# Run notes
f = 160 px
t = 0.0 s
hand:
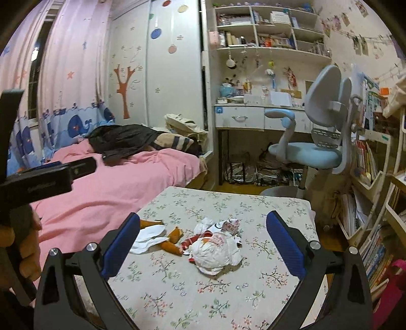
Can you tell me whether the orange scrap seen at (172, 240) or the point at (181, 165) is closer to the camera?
That's the orange scrap seen at (172, 240).

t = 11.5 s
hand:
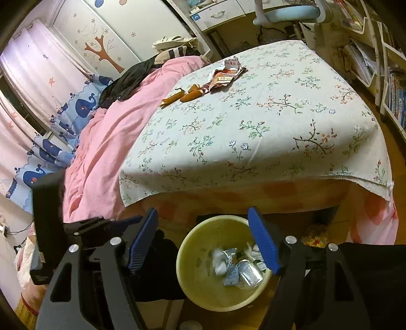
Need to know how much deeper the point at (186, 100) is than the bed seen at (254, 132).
Roughly 19.7 centimeters farther from the camera.

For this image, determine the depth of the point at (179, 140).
That's 27.5 centimeters.

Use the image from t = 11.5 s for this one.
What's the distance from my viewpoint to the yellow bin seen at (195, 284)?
Its depth is about 31.5 centimeters.

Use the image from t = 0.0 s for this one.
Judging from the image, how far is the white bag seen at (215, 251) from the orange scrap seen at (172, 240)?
approx 11.6 centimeters

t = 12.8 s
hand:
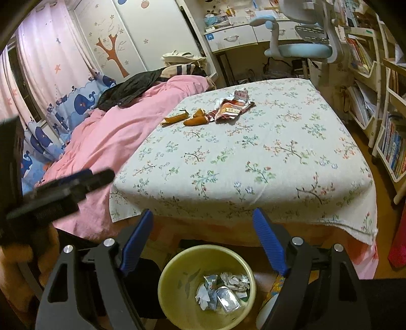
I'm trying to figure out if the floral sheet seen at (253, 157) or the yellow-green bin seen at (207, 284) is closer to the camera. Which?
The floral sheet is closest.

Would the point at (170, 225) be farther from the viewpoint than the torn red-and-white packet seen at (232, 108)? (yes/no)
Yes

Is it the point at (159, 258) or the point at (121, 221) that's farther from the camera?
The point at (159, 258), I'd say.

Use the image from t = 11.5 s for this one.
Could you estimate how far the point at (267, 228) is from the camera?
It's roughly 8.4 centimeters from the lens.

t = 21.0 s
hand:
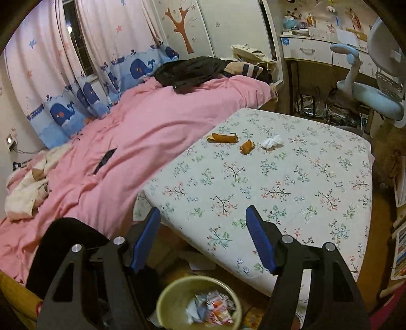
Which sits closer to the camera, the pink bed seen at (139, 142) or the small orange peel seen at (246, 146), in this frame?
Pretty sure it's the small orange peel.

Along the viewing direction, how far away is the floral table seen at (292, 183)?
About 28.3 centimeters.

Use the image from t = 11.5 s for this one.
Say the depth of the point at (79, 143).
That's 110.7 centimeters.

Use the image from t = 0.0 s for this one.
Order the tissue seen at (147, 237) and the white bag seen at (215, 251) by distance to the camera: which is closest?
The white bag, by the look of it.

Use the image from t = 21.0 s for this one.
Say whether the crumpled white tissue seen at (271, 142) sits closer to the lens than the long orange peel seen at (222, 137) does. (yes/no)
Yes

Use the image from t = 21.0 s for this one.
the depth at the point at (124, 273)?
5.0 centimeters.

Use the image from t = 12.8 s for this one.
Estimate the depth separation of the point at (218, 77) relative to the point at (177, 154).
Looks like 86.5 centimeters.

